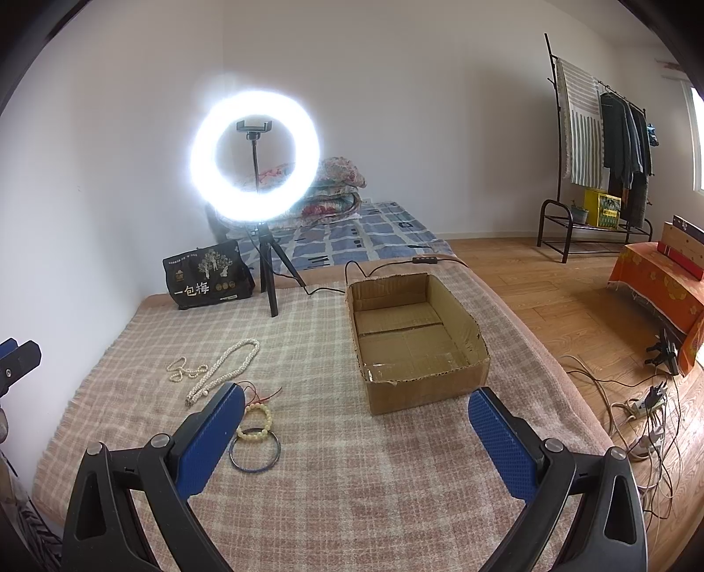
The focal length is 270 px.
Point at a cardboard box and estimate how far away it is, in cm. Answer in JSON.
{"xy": [421, 348], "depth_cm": 41.8}
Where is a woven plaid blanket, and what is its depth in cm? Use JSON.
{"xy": [407, 489], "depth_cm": 23.3}
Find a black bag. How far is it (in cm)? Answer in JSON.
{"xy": [203, 276], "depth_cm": 61.0}
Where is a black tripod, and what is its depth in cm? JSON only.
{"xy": [267, 241], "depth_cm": 56.0}
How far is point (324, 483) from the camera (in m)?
0.249
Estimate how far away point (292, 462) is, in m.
0.276
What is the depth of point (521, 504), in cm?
18.5
